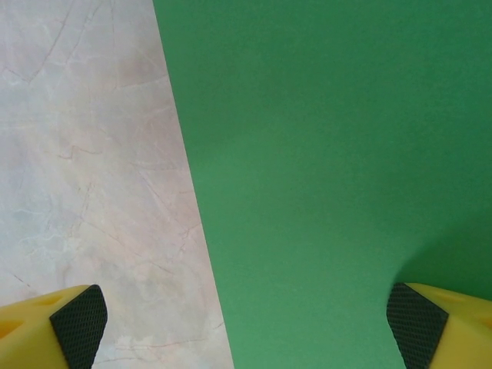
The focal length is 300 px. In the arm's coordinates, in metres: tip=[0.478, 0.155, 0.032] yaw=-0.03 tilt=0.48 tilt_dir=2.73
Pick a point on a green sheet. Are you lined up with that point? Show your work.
Green sheet: at (335, 117)
Where the gripper would land: (269, 269)
Gap right in the picture ≈ 0.019 m
Gap up in the picture ≈ 0.054 m
Picture right, in the arm's axes = (cos(yaw), sin(yaw)) = (cos(-0.03), sin(-0.03)) = (1.000, -0.030)
Picture up, in the arm's axes = (-sin(yaw), cos(yaw)) = (0.030, 1.000)
Move = gap right * picture right + gap up * picture up = 0.019 * (1.000, -0.030) + 0.054 * (0.030, 1.000) = (0.021, 0.053) m
Goal = tip + move = (0.478, 0.155) + (0.021, 0.053) = (0.499, 0.208) m
Distance to move = sqrt(0.021^2 + 0.053^2) = 0.057 m
Lined up (within 0.02 m)? 0.057 >= 0.02, so no
